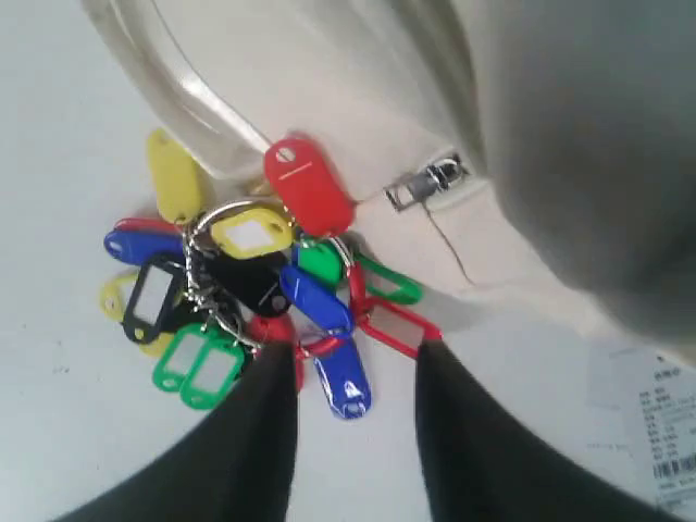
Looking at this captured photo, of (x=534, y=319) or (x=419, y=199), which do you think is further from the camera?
(x=534, y=319)

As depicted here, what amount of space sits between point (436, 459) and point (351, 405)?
0.606ft

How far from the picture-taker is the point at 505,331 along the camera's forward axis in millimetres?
264

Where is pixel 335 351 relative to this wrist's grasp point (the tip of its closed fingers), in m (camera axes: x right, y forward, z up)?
(-0.007, 0.147, -0.025)

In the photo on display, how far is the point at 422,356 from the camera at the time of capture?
0.11 metres

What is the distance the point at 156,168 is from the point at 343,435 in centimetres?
16.5

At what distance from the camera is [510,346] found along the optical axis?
0.27 m

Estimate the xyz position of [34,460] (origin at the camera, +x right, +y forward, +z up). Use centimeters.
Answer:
(-17.0, 29.4, -12.2)

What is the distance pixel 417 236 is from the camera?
199 millimetres

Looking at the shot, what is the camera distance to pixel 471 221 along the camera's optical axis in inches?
7.20

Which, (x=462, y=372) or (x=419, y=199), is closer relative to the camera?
(x=462, y=372)

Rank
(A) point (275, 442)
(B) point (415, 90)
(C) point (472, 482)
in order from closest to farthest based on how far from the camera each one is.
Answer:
1. (C) point (472, 482)
2. (A) point (275, 442)
3. (B) point (415, 90)

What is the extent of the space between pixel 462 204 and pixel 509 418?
104mm

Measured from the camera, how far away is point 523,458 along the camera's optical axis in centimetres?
7.3

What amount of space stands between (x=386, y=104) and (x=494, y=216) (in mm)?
51

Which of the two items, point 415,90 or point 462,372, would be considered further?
point 415,90

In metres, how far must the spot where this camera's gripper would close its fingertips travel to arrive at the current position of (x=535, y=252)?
0.09

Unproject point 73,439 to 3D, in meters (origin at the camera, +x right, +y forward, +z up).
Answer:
(-0.147, 0.290, -0.109)

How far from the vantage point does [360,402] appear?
0.27 meters

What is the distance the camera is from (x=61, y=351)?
281 mm

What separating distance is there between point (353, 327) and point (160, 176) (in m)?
0.12

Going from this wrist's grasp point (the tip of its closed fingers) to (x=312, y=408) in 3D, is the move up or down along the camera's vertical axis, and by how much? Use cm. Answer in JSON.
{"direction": "down", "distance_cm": 5.7}

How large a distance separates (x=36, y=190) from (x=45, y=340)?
0.08 metres

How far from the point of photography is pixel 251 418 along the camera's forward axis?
3.28 inches

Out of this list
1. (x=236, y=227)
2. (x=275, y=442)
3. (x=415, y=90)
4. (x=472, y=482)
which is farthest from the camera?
(x=236, y=227)

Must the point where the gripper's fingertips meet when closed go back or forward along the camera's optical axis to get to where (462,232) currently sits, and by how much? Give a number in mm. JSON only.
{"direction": "forward", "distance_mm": 67}

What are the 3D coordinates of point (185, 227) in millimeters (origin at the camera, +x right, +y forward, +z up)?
(-76, 253, 4)
